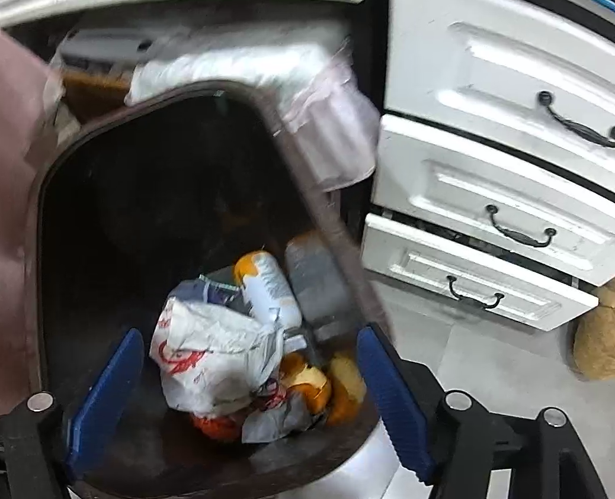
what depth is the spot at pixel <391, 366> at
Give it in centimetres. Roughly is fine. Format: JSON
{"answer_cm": 9}
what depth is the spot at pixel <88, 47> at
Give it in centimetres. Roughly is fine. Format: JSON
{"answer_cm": 55}
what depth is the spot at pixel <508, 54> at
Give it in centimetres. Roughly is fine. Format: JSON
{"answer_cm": 27}
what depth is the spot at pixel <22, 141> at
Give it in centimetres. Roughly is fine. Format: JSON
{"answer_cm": 26}
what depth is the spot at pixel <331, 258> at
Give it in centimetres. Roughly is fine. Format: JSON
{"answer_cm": 21}
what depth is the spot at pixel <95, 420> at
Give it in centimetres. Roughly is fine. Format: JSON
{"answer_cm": 7}
